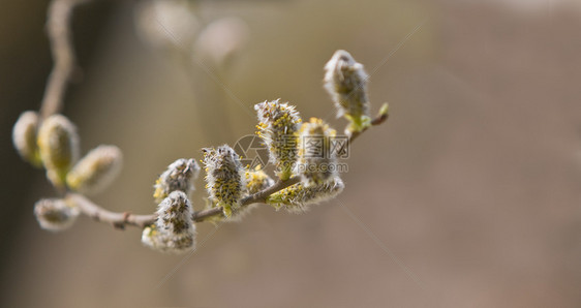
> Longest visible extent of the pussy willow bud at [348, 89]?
2.5 cm
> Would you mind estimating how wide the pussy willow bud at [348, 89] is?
1.1 cm
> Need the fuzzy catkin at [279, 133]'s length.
2.5 cm
